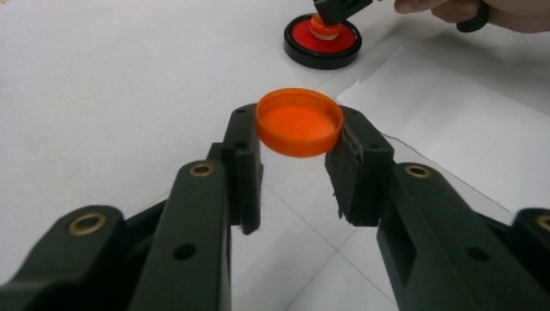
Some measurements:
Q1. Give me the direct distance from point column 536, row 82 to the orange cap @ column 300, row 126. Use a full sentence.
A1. The orange cap @ column 300, row 126 lies at a distance from point column 536, row 82 of about 0.262 m.

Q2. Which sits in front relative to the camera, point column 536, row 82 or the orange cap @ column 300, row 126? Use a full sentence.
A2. Weighing point column 536, row 82 against the orange cap @ column 300, row 126 for camera distance, the nearer is the orange cap @ column 300, row 126.

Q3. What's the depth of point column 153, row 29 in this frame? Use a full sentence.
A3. Relative to the camera, point column 153, row 29 sits at a depth of 0.265 m.

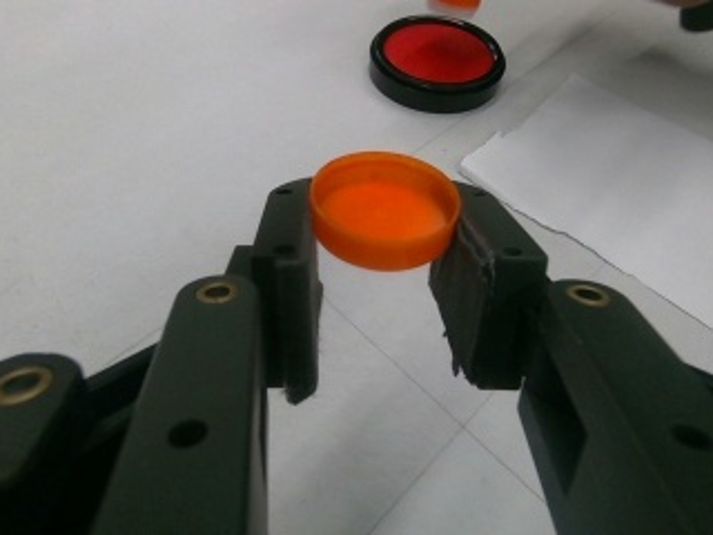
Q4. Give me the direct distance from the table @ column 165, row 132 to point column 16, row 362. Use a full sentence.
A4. Point column 16, row 362 lies at a distance from the table @ column 165, row 132 of about 0.179 m.

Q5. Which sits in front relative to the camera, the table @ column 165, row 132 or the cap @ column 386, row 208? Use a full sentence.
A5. Weighing the table @ column 165, row 132 against the cap @ column 386, row 208 for camera distance, the nearer is the cap.

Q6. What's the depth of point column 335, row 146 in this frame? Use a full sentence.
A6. Relative to the camera, point column 335, row 146 sits at a depth of 0.221 m.

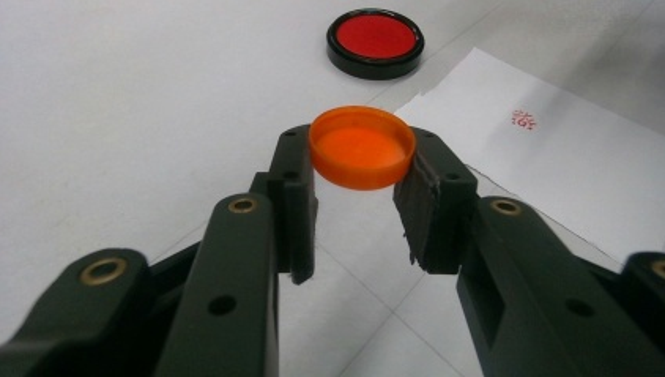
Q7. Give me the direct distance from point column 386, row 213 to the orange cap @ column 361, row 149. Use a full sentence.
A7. The orange cap @ column 361, row 149 lies at a distance from point column 386, row 213 of about 0.096 m.

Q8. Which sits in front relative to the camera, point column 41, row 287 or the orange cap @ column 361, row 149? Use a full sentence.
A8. Weighing point column 41, row 287 against the orange cap @ column 361, row 149 for camera distance, the nearer is the orange cap @ column 361, row 149.

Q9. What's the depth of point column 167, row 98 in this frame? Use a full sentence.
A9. Relative to the camera, point column 167, row 98 sits at a depth of 0.216 m.

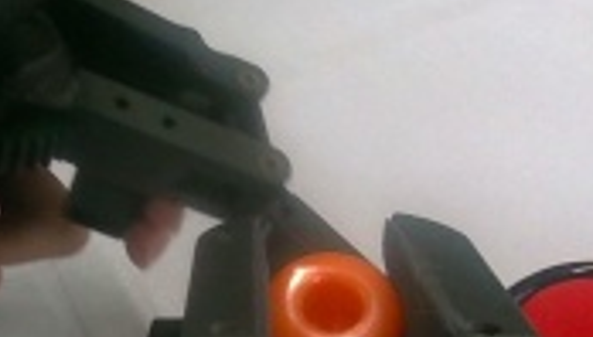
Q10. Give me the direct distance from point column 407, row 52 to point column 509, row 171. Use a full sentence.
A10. Point column 509, row 171 lies at a distance from point column 407, row 52 of about 0.113 m.

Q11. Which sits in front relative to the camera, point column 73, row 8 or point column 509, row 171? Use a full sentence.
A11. Weighing point column 73, row 8 against point column 509, row 171 for camera distance, the nearer is point column 73, row 8.

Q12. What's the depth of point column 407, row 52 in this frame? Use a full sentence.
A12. Relative to the camera, point column 407, row 52 sits at a depth of 0.386 m.

